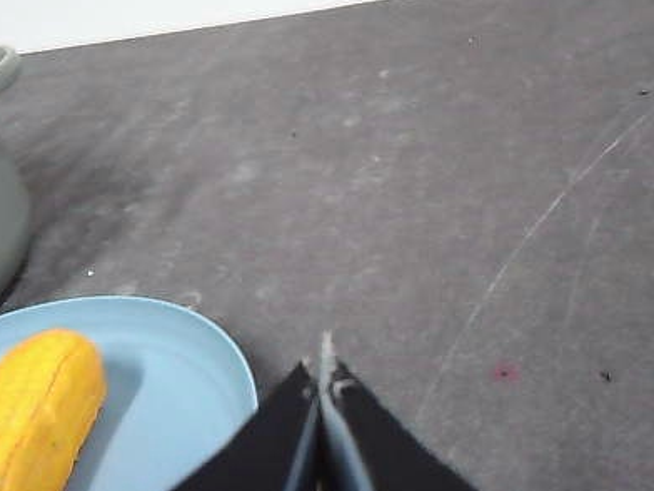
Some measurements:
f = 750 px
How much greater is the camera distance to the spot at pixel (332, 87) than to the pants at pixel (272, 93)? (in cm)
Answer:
not found
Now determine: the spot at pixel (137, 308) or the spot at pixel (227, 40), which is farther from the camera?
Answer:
the spot at pixel (227, 40)
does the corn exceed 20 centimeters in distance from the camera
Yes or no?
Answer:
yes
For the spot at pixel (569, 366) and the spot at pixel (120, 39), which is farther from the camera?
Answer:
the spot at pixel (120, 39)
